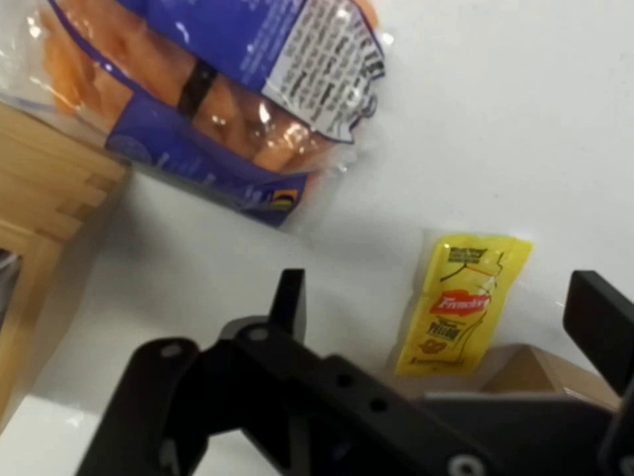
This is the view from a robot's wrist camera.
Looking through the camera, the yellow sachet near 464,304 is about 20.9 centimeters away.
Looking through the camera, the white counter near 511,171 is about 18.6 centimeters away.
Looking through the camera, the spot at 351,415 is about 8.1 centimeters away.
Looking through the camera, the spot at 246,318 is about 21.2 centimeters away.
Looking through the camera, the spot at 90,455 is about 8.1 centimeters away.
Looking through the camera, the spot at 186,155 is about 14.7 centimeters away.
